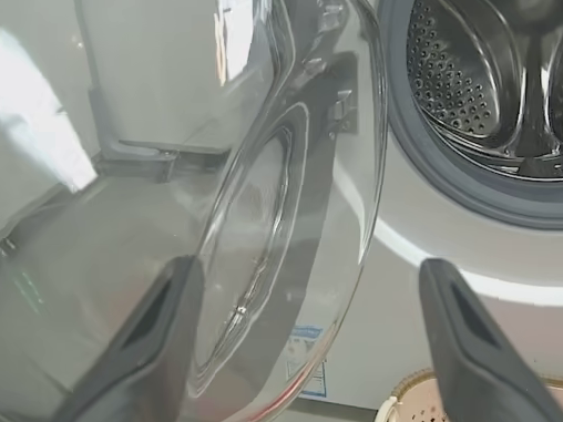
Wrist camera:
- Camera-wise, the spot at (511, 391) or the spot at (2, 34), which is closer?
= spot at (511, 391)
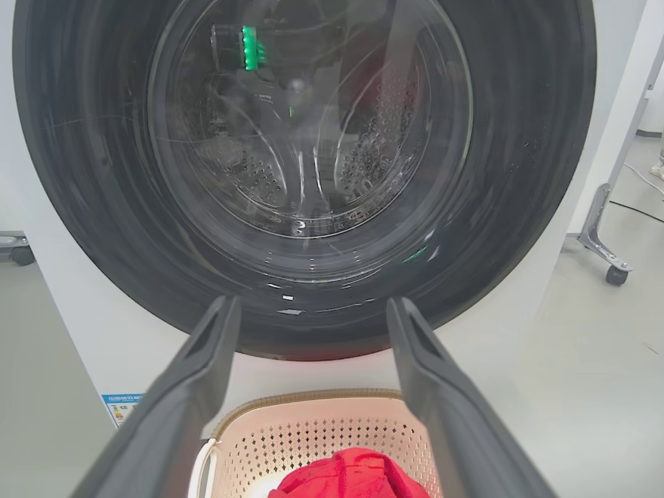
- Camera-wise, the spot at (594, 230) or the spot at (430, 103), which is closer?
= spot at (430, 103)
